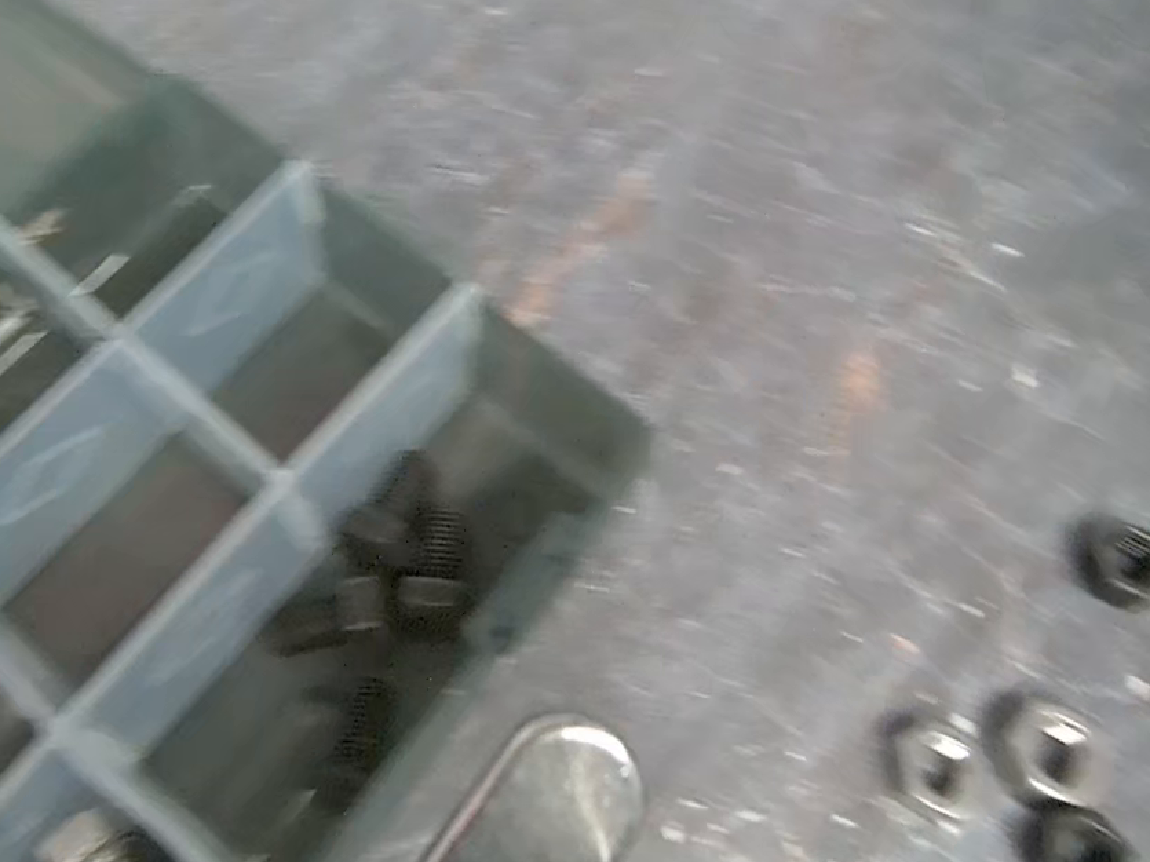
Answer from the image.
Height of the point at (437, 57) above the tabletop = 0.00 m.
